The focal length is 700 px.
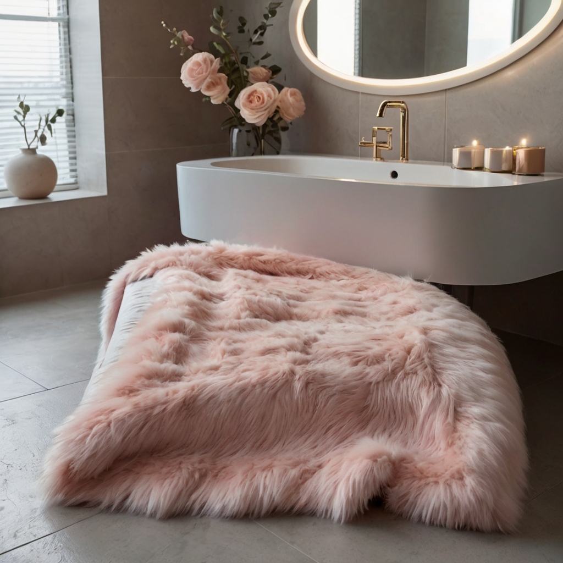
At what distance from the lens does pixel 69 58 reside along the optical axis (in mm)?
3662

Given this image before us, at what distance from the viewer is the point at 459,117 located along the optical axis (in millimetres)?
2848

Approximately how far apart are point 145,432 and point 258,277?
0.88 metres

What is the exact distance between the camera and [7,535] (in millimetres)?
1373

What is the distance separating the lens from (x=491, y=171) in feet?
8.16

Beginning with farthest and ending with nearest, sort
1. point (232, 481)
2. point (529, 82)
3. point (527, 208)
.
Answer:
point (529, 82) > point (527, 208) > point (232, 481)

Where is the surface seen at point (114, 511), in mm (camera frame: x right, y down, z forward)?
(-342, 471, 1432)

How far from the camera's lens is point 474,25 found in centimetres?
273

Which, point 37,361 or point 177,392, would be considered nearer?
point 177,392

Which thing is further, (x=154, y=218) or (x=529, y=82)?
(x=154, y=218)

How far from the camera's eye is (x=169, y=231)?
3887 millimetres

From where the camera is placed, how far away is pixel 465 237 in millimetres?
2160

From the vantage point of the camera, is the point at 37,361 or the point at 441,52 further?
the point at 441,52

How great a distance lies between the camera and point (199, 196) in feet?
9.53

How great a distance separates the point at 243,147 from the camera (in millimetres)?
3469

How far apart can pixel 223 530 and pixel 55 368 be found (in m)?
1.19

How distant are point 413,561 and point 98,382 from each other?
0.79m

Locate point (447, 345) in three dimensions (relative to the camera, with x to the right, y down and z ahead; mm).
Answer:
(399, 152, 1678)

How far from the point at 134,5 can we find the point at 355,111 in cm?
126

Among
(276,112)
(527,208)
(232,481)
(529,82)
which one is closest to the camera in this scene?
(232,481)

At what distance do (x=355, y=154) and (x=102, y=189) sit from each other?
1.32 meters

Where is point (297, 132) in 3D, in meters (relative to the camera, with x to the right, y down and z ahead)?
(0.08, -0.77, 3.63)

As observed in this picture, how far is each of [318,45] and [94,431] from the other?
98.4 inches
